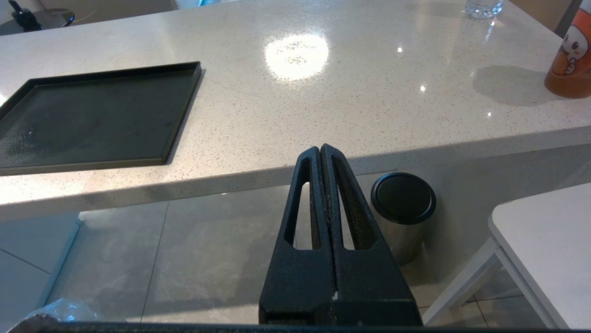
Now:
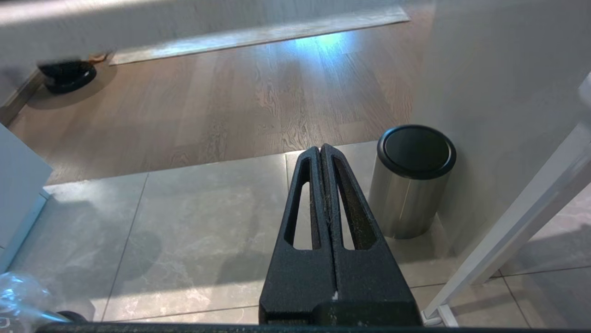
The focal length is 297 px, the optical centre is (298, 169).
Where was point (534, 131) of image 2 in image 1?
[491, 199]
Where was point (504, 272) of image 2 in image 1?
[478, 297]
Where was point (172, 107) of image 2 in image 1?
hidden
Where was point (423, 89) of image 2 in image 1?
hidden
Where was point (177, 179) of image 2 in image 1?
[196, 208]
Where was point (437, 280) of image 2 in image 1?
[422, 303]
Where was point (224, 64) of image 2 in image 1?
hidden
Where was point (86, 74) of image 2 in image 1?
hidden
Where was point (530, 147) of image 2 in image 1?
[488, 211]
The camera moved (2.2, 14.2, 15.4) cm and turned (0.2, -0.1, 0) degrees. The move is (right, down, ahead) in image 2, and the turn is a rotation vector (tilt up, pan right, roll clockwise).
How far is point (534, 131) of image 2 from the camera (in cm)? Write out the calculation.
In image 1: (491, 199)
Lens distortion: small
Without the rotation = (491, 199) rotated by (-0.2, 0.1, 0) degrees = (492, 200)
Parallax in y = 200 - 131 = 69 px
Pixels from centre = 200 - 169 = 31 px
Depth = (focal length × move down - pixels from centre × move ahead) / parallax = (297 × 14.2 - 31 × 15.4) / 69 = (4217.4 - 477.4) / 69 = 3740 / 69 = 54.2 cm
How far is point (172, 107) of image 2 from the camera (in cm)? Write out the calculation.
In image 1: hidden, so can't triangulate
Depth ≈ 150.0 cm
